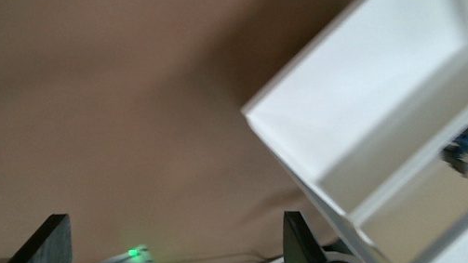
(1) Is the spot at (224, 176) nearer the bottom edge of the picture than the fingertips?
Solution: No.
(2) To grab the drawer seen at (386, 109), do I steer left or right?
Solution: From what I can see, right.
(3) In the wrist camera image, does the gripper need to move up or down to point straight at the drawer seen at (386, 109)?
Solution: Go up.
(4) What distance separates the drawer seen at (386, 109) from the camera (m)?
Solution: About 0.422 m.
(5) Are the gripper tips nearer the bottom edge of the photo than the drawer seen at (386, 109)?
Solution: Yes.
